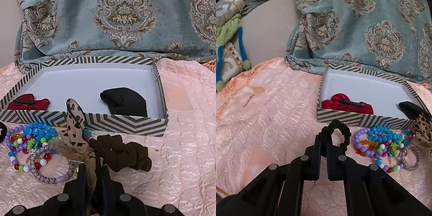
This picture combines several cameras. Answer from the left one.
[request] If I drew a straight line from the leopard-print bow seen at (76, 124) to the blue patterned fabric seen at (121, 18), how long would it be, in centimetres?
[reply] Roughly 41.3 centimetres.
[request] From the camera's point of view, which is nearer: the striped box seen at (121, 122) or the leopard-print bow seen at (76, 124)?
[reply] The leopard-print bow.
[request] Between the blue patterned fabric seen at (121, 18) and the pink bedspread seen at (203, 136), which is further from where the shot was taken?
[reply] The blue patterned fabric.
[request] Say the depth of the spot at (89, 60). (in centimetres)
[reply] Roughly 38.4 centimetres.
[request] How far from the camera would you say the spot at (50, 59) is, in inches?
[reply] Roughly 19.5 inches.
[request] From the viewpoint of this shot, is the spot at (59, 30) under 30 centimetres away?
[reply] No.
